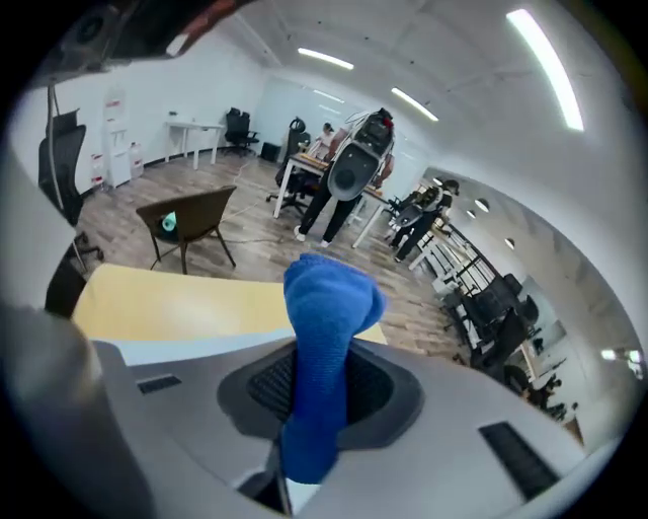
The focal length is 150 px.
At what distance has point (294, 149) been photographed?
1.523m

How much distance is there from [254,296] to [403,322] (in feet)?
5.451

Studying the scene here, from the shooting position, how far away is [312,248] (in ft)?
5.600

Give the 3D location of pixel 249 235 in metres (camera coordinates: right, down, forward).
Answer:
(-0.772, -0.246, 1.420)

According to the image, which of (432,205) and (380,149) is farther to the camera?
(432,205)

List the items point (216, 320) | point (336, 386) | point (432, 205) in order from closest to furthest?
point (336, 386), point (216, 320), point (432, 205)

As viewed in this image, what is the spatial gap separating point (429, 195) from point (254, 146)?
4.806 m

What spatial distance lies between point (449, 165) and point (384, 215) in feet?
7.918

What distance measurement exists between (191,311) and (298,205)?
2081 millimetres

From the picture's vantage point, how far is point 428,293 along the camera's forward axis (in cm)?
218.1

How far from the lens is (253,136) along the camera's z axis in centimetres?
349.5

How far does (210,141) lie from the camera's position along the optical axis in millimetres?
2529

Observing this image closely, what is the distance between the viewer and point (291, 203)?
2.006 meters

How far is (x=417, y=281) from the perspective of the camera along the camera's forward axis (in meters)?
2.310

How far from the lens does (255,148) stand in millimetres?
3755

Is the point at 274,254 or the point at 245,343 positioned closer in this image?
the point at 245,343

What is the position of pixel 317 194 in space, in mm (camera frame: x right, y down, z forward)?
(-92, -653, 1432)

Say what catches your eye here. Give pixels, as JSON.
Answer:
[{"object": "sheet", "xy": [171, 347]}, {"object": "cloth", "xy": [329, 295]}]
